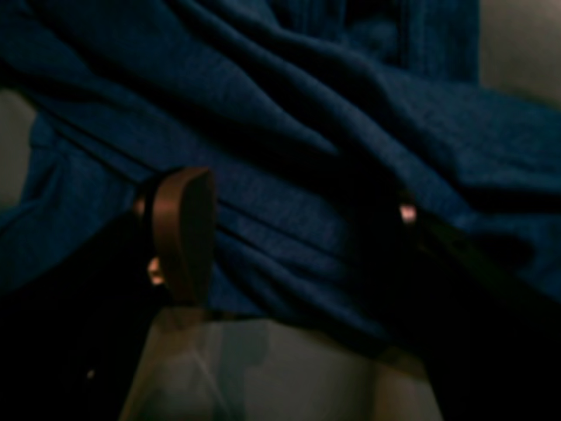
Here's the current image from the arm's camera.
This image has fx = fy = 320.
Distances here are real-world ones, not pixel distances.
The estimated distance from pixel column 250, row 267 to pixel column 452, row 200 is 3.0 inches.
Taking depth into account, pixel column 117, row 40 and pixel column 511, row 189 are 6.9 inches apart.
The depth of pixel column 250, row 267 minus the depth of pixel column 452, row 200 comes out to 0.8 inches.
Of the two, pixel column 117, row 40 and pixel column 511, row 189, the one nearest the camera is pixel column 511, row 189.
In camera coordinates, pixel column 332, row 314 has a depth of 4.5 inches.
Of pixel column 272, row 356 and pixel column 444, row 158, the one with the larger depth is pixel column 272, row 356.
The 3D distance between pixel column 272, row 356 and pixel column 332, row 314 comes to 1.3 inches.
